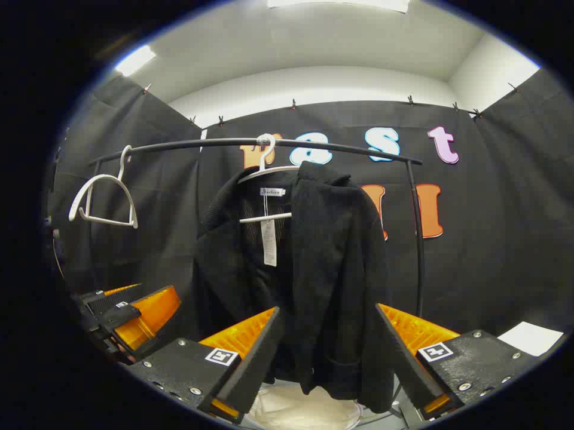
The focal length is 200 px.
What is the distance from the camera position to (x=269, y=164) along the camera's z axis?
111.7 cm

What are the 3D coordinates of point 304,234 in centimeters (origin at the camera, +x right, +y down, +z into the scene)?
(2.4, 3.2, 27.3)

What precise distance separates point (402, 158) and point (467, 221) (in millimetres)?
671

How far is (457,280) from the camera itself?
24.76 inches

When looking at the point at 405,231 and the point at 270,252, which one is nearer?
the point at 270,252

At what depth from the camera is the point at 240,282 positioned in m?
0.349

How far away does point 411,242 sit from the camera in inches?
28.99

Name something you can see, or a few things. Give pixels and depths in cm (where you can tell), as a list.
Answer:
- empty white hanger [102, 203]
- white laundry hamper [293, 412]
- rail [252, 141]: 39.4 cm
- white sheet [530, 337]

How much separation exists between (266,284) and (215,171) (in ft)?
3.393

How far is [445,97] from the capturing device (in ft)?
2.875

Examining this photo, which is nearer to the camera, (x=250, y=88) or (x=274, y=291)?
(x=274, y=291)

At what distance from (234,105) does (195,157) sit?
0.701m

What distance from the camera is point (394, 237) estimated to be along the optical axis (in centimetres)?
76.8

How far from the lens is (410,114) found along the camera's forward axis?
2.858 ft

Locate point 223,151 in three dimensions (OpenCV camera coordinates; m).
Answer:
(-0.450, -0.483, 1.201)

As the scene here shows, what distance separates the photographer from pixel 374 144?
927mm

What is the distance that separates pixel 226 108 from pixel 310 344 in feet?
6.171

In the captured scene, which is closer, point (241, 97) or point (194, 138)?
point (194, 138)
